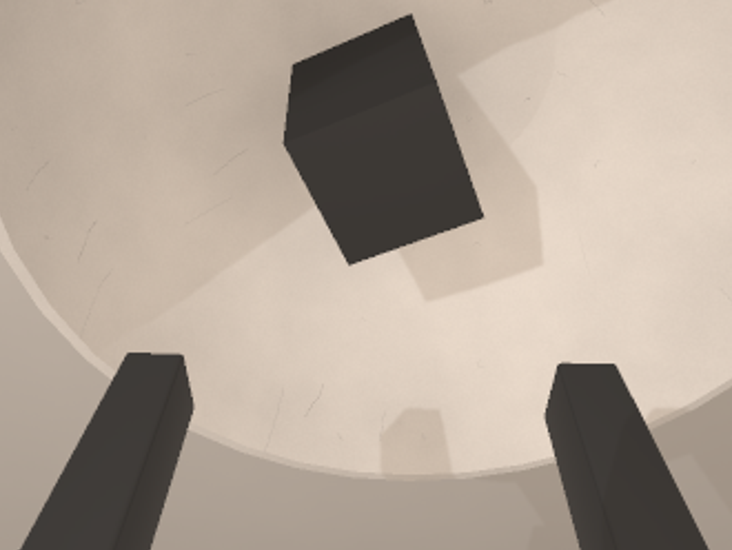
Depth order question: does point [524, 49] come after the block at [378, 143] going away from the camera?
yes

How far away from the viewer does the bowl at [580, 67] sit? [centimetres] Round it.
19 centimetres

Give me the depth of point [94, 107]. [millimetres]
154 millimetres

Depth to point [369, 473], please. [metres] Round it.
0.19 metres

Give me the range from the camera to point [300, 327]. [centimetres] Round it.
21 centimetres

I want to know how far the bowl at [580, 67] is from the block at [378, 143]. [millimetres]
82 millimetres

